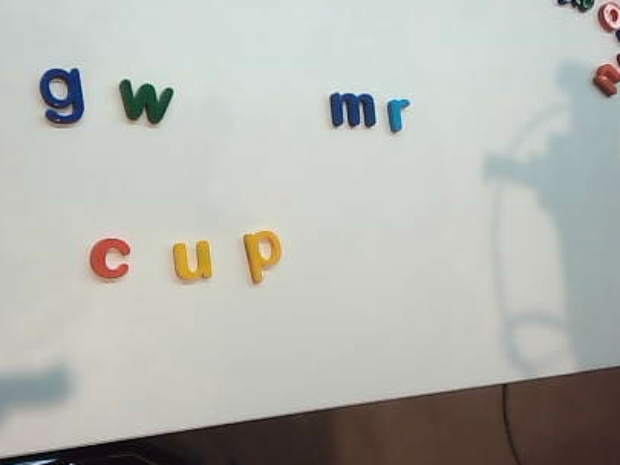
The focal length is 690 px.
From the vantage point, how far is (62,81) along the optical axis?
400 mm

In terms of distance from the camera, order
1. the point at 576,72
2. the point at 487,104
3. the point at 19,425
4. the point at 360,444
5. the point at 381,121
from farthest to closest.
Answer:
1. the point at 360,444
2. the point at 576,72
3. the point at 487,104
4. the point at 381,121
5. the point at 19,425

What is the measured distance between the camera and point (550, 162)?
57.1 cm

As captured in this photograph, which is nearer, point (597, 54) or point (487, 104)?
point (487, 104)

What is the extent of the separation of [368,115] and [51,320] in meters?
0.252

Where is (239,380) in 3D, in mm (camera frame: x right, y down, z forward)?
(-44, 92, 433)

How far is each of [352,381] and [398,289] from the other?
7.2 centimetres

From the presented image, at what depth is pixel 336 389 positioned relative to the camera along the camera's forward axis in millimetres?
463

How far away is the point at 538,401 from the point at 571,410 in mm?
87

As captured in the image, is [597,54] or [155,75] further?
[597,54]

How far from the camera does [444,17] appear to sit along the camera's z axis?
537mm

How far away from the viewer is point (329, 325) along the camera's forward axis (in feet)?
1.527

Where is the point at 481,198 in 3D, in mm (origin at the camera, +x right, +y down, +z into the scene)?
(131, -26, 535)

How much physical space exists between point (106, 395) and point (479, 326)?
27.3 centimetres

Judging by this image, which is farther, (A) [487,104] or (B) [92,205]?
(A) [487,104]

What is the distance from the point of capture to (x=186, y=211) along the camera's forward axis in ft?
1.402

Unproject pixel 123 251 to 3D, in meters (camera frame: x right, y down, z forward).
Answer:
(-0.110, 0.011, 0.406)

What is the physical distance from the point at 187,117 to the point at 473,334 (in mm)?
260

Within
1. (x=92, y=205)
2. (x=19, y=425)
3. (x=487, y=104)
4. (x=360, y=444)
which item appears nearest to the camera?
(x=19, y=425)

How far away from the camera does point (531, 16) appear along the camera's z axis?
0.579 meters

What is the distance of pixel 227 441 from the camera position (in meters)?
1.073

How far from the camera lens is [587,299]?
0.574 m

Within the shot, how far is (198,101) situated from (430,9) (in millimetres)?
208
